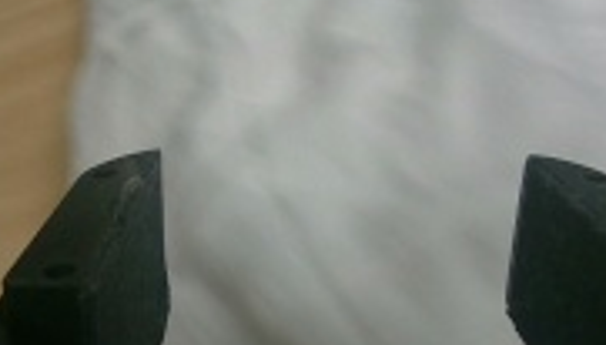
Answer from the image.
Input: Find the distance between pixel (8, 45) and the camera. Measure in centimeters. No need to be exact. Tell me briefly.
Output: The camera's distance to pixel (8, 45) comes out to 28 cm.
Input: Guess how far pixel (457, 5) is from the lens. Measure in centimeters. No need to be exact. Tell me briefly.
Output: The distance from the camera to pixel (457, 5) is 29 cm.
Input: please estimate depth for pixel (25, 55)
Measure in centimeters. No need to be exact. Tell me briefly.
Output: The camera is separated from pixel (25, 55) by 27 cm.
